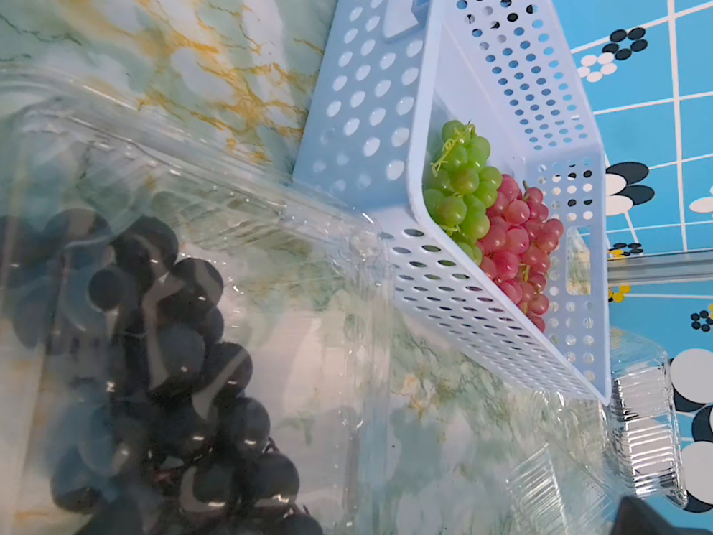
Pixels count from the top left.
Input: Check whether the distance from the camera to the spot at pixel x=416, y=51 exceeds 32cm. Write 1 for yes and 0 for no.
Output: 0
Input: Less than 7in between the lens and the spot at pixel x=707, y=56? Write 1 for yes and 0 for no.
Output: 0
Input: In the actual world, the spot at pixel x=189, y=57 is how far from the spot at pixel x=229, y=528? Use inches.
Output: 6.6in
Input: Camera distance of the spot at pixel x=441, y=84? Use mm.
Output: 378mm
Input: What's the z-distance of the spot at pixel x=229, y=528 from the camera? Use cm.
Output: 14.5cm
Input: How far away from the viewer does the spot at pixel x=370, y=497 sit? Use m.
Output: 0.275m
